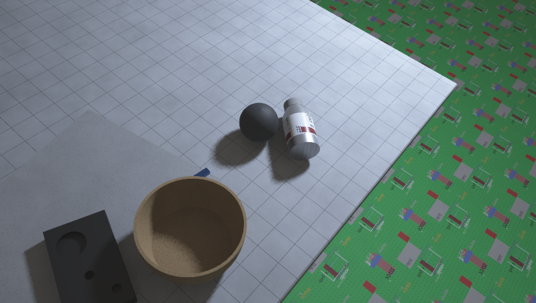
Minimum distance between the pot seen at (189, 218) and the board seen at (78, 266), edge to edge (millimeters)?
22mm

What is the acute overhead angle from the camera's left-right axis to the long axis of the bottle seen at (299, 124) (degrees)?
82°

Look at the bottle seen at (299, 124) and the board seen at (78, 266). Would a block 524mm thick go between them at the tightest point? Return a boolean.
false

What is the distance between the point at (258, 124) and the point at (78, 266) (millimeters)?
278mm

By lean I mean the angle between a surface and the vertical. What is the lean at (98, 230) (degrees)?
90°

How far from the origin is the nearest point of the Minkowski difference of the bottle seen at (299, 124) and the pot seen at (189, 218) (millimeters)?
118mm

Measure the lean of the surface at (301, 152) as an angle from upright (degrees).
0°

